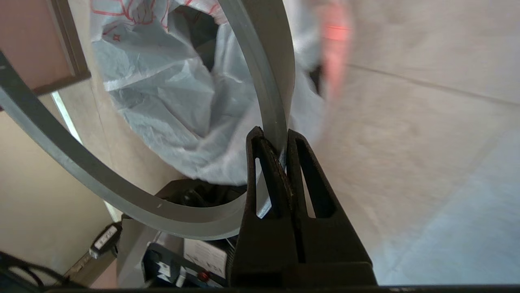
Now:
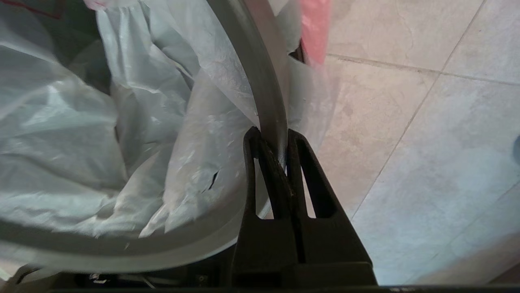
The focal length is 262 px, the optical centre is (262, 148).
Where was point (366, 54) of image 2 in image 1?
[436, 79]
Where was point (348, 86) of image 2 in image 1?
[416, 108]
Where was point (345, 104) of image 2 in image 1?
[412, 124]
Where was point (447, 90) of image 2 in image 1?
out of view
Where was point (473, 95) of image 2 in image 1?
out of view
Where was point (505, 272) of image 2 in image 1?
out of view
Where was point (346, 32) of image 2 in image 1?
[417, 58]
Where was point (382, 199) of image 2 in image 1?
[447, 233]
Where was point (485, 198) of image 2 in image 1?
out of view
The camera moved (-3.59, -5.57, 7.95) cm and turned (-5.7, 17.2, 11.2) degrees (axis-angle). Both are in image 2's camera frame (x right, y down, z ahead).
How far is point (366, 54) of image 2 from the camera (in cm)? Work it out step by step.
Match in image 1: (436, 79)
Lens distortion: small
Corrected for the turn = (436, 79) rotated by (5.7, -17.2, -11.2) degrees = (327, 39)
Parallax in x = 327 − 366 = -39 px
Pixels from centre = 327 − 262 = 65 px
Depth = (focal length × move right − pixels from centre × move ahead) ÷ parallax = (262 × (-3.59) − 65 × 7.95) ÷ (-39) = (-940.58 − 516.75) ÷ (-39) = -1457.33 ÷ (-39) = 37.4 cm
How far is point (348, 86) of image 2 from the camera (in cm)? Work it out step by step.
Match in image 1: (416, 108)
Lens distortion: small
Corrected for the turn = (416, 108) rotated by (5.7, -17.2, -11.2) degrees = (315, 67)
Parallax in x = 315 − 348 = -33 px
Pixels from centre = 315 − 262 = 53 px
Depth = (focal length × move right − pixels from centre × move ahead) ÷ parallax = (262 × (-3.59) − 53 × 7.95) ÷ (-33) = (-940.58 − 421.35) ÷ (-33) = -1361.93 ÷ (-33) = 41.3 cm
